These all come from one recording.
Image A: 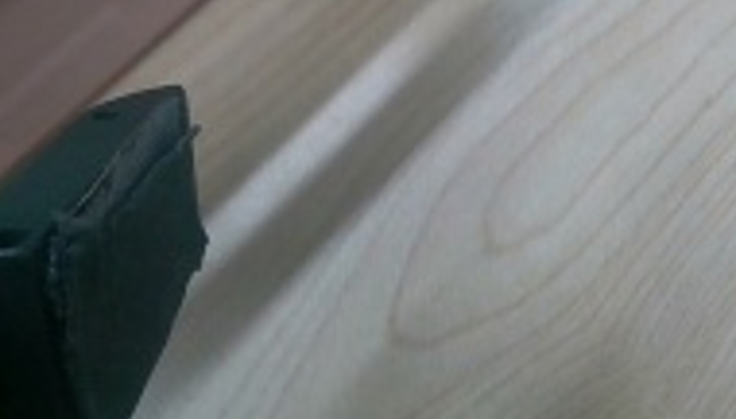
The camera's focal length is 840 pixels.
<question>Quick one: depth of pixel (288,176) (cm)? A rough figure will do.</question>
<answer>15</answer>
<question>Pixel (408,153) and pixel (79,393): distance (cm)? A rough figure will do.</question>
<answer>8</answer>
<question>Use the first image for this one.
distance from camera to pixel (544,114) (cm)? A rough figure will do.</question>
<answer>15</answer>
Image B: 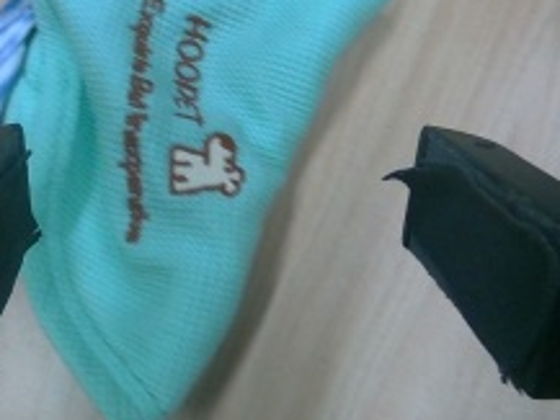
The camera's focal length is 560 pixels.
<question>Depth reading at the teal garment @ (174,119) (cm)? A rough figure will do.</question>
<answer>17</answer>
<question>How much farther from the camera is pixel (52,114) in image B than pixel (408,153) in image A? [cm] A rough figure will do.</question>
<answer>4</answer>
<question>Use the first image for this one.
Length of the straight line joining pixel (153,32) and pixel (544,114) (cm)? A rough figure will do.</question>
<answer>7</answer>
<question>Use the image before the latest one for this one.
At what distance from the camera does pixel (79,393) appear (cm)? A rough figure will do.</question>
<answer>8</answer>
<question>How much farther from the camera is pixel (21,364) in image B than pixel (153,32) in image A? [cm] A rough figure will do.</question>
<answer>3</answer>
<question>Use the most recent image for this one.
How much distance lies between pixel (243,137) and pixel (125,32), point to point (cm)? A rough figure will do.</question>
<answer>5</answer>
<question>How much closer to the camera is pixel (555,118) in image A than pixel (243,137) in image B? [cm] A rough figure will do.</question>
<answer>4</answer>
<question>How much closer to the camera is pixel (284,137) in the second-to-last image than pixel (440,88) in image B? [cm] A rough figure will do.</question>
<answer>5</answer>
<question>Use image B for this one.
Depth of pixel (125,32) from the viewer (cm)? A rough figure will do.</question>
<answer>17</answer>
